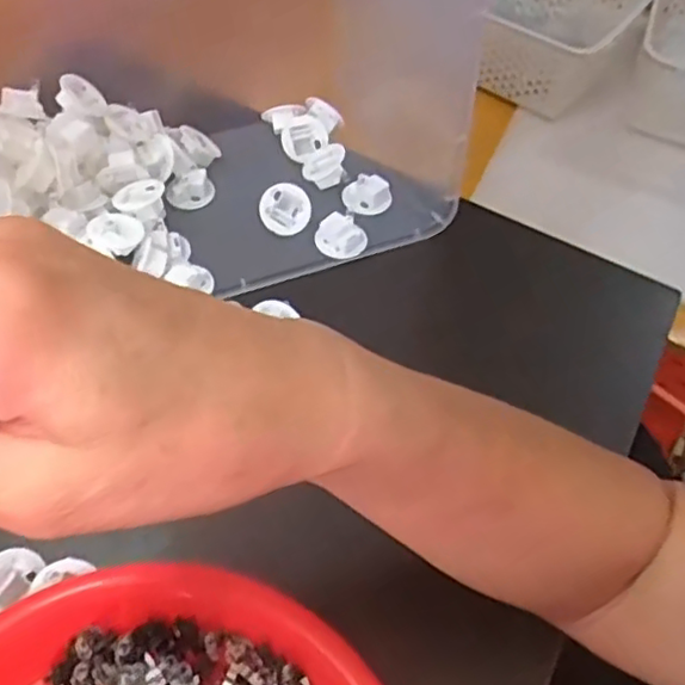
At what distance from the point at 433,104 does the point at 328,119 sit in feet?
0.31

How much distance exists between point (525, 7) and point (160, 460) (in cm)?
102.3

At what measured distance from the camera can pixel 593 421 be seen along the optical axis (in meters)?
0.46

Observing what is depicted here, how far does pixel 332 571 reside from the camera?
1.187 ft

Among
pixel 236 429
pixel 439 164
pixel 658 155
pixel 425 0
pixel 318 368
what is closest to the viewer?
pixel 236 429

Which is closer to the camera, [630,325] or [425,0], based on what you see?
[425,0]

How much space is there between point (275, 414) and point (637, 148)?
89.2cm

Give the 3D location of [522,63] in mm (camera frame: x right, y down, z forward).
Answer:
(223, -347, 895)

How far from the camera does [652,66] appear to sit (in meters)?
0.89

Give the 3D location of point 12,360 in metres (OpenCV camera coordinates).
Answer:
(-0.063, 0.004, 0.134)

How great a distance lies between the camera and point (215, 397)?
155mm

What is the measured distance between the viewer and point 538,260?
1.611ft

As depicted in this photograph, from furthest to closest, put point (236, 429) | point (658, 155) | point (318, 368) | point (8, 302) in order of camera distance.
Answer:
point (658, 155) → point (318, 368) → point (236, 429) → point (8, 302)

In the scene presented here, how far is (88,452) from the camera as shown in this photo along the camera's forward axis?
145 mm

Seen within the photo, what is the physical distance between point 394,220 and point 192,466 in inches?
14.01

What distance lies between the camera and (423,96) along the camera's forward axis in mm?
449

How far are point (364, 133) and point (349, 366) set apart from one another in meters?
0.35

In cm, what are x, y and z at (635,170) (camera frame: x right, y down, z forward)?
(37.0, -21.9, 93.1)

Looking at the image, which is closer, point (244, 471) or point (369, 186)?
point (244, 471)

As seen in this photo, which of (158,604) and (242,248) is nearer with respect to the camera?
(158,604)

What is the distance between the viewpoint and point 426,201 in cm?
48.3

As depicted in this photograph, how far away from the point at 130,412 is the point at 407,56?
369 mm

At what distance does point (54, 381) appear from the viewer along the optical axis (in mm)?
138
